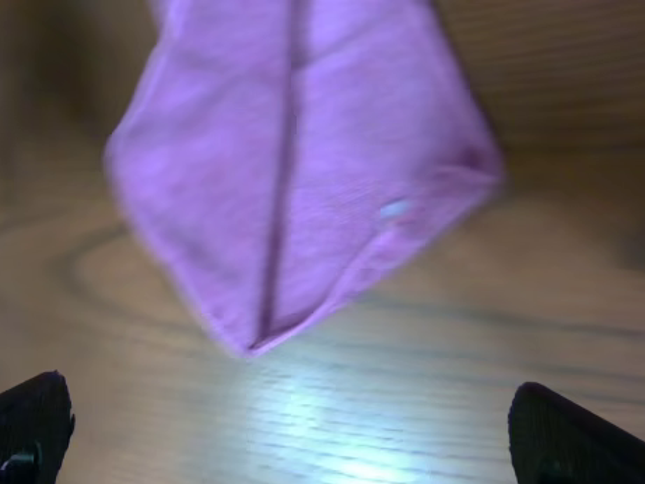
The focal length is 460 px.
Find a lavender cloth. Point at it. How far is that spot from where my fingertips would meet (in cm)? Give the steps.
Where the fingertips would meet: at (286, 416), depth ~ 9.5 cm
Lavender cloth: at (301, 151), depth ~ 24.1 cm
Forward = object depth - fingertip depth = 24.1 - 9.5 = 14.6 cm
Right of the fingertips ~ 0.8 cm
Down from the fingertips ~ -8.7 cm
Total distance = sqrt(forward**2 + right**2 + down**2) = sqrt(14.6**2 + 0.8**2 + (-8.7)**2) = 17.0 cm
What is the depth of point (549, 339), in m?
0.198
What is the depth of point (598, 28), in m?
0.194
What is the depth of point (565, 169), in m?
0.197
